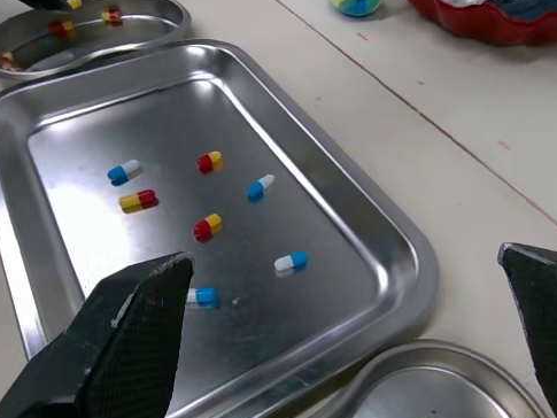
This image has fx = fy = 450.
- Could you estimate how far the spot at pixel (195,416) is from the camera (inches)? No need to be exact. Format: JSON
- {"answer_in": 8}
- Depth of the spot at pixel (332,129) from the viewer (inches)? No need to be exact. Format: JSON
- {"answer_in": 14}
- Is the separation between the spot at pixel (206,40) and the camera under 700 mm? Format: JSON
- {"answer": true}
